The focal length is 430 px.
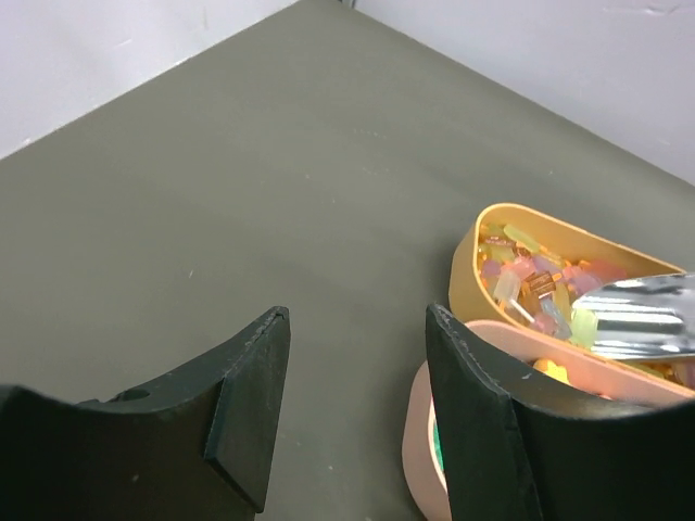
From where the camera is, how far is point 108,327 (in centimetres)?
21.1

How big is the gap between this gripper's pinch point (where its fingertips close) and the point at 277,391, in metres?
0.038

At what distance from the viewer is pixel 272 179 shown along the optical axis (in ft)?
0.990

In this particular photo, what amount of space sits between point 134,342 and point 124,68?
21.0 centimetres

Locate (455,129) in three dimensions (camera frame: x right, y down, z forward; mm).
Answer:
(98, -126, 406)

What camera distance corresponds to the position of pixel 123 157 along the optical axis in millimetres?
276

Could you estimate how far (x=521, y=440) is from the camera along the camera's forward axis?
60mm

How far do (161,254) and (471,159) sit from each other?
27.5cm

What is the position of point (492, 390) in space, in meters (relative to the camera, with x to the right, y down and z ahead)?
(0.025, 0.023, 0.077)

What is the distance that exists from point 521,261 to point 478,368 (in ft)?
0.672

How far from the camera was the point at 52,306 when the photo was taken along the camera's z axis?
0.209 meters

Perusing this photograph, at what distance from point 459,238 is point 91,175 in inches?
9.93

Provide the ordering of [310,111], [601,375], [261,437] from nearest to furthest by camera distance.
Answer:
[261,437] < [601,375] < [310,111]

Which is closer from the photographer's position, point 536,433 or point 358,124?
point 536,433

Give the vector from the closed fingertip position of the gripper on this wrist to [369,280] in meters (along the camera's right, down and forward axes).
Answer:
(0.010, -0.007, 0.123)

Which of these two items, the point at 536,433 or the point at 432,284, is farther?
the point at 432,284

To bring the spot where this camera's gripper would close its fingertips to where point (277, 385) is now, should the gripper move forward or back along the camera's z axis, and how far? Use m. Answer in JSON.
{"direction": "back", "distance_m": 0.022}

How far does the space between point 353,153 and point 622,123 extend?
1.215ft

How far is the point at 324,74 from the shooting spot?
15.78 inches

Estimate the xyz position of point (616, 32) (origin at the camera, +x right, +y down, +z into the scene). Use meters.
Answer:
(0.286, -0.250, 0.456)

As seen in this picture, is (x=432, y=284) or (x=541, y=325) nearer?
(x=541, y=325)

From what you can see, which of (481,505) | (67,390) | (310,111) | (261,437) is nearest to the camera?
(481,505)

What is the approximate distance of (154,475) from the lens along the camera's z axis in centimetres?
5.8

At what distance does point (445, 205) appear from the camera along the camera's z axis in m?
0.336

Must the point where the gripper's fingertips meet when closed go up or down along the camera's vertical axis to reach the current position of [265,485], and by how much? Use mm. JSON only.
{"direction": "down", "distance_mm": 41}

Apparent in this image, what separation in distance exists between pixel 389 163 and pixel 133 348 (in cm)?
23.3

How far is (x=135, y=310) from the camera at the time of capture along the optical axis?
219mm
